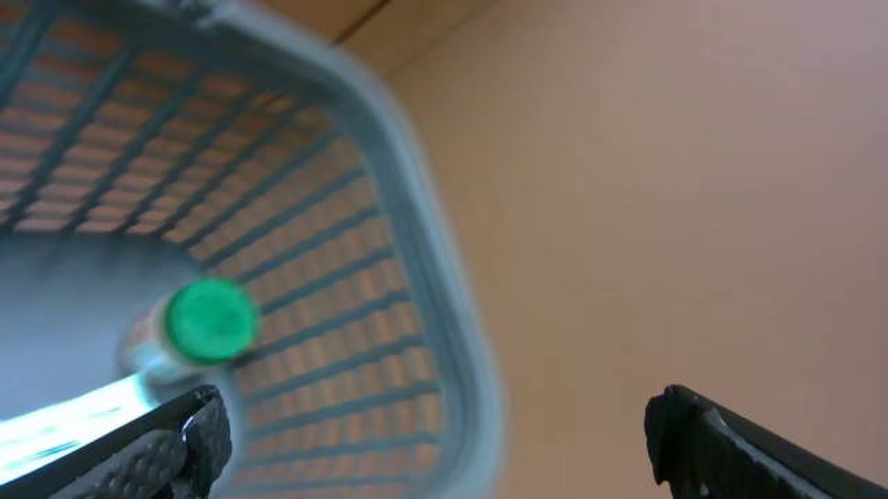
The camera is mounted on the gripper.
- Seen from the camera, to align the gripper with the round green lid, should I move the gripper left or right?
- Left.
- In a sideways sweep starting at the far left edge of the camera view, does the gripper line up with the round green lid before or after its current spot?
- Before.
